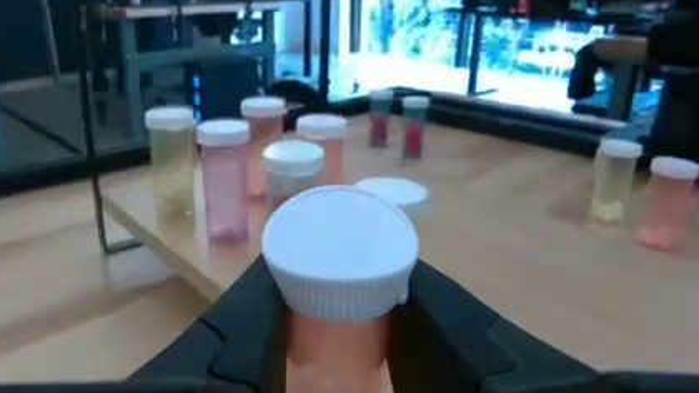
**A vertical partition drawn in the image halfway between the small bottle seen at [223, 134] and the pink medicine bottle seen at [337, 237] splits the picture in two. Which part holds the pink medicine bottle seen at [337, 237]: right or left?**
Right

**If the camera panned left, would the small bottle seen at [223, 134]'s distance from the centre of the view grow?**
No

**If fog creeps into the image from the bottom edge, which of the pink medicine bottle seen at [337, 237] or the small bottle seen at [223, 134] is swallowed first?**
The pink medicine bottle

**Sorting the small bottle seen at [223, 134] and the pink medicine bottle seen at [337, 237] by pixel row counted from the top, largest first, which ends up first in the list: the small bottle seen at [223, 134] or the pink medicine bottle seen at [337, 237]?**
The pink medicine bottle

